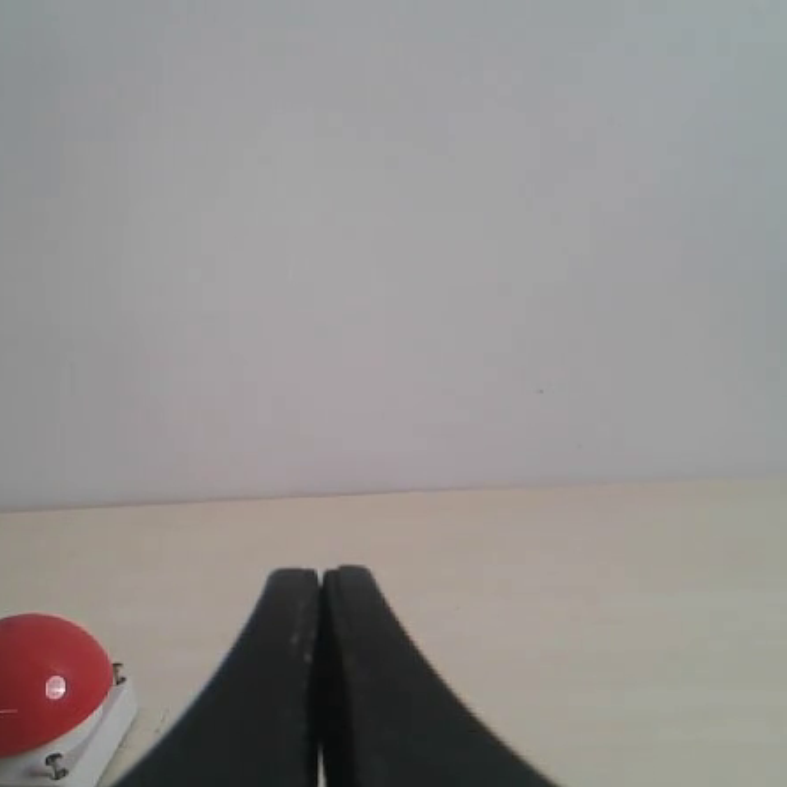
Lining my fingers up with the red button takes a sideways move of 13.1 centimeters left.
The gripper's remaining advance to be level with the red button is 23.3 centimeters.
To line the gripper up with the red button in its own frame, it must move 19.3 centimeters down.
